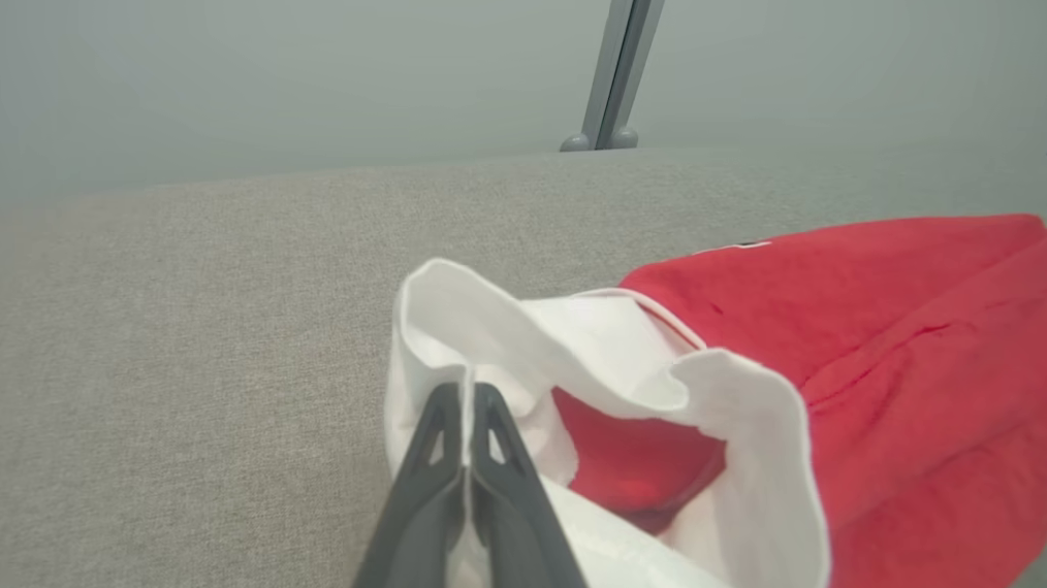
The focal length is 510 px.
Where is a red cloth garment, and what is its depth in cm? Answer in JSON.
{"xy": [941, 330], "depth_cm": 16.6}
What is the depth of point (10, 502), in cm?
17.4
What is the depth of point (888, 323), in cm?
17.7
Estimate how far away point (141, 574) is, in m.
0.161
